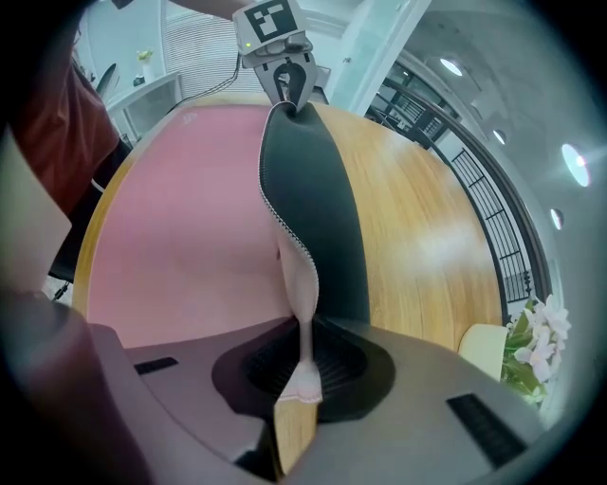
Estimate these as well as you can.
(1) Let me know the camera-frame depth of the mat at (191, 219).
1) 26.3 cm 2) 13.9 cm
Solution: 2
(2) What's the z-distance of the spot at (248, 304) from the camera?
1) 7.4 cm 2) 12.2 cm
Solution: 2
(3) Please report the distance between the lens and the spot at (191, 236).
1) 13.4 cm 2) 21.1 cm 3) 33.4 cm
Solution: 1
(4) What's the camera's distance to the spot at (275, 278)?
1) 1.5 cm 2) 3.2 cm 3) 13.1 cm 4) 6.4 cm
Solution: 3
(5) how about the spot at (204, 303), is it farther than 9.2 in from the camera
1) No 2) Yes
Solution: 1
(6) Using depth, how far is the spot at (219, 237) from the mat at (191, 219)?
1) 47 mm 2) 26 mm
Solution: 1
